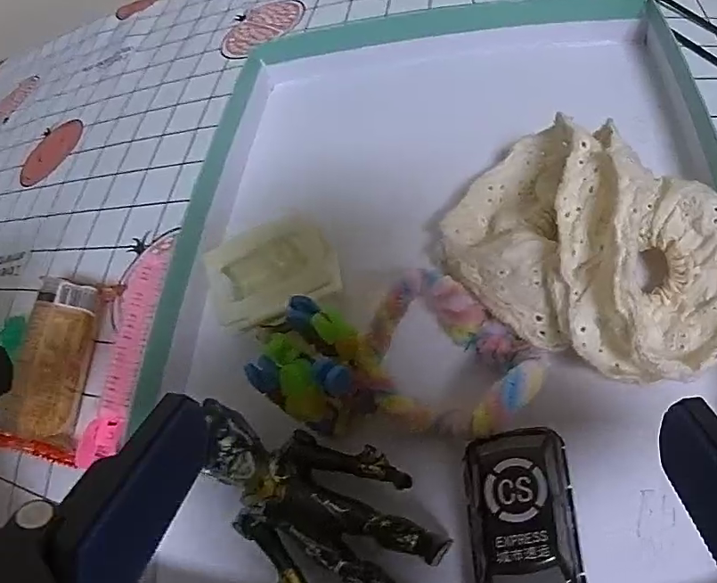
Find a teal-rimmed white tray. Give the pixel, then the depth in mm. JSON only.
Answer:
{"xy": [228, 127], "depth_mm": 275}

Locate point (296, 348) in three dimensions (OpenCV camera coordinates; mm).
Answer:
(-21, 19, 184)

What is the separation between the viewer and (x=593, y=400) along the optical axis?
6.92 inches

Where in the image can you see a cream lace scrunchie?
(607,259)

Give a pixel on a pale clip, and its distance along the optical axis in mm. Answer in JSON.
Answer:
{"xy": [276, 269], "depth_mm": 219}

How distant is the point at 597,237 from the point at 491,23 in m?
0.169

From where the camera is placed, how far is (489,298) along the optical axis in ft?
0.599

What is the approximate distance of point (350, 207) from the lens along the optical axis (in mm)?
251

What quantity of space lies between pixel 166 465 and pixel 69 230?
0.286 meters

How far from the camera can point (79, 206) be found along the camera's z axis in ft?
1.091

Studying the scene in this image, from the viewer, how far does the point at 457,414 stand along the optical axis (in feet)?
0.597

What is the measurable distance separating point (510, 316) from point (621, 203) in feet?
0.176

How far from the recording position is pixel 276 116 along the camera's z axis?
301mm

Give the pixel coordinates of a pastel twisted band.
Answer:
[464, 368]

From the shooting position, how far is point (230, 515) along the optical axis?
198 millimetres

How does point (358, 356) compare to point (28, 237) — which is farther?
point (28, 237)

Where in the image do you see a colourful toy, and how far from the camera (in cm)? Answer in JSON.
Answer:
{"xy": [303, 368], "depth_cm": 17.6}

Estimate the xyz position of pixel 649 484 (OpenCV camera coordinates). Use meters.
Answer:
(0.094, 0.067, 0.155)

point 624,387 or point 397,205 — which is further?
point 397,205

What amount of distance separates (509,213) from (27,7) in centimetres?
67.6

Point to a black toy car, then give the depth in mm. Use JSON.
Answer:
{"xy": [526, 537], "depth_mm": 137}

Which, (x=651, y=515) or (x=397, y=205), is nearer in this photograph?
(x=651, y=515)

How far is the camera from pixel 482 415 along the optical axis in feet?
0.528
